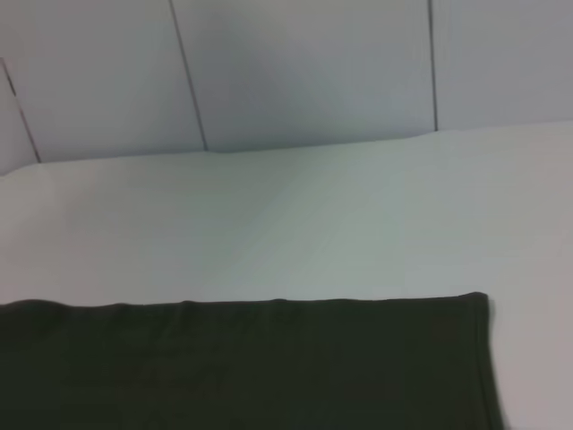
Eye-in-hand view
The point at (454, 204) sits 0.611 metres from the camera.
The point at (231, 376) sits 0.396 metres from the camera.
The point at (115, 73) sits 0.942 metres from the camera.
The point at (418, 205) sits 0.624 metres from the camera.
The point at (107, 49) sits 0.924 metres from the camera.
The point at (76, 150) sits 1.042 metres from the camera.
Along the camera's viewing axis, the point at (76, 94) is 0.983 metres out.
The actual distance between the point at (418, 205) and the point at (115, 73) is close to 0.599 metres.
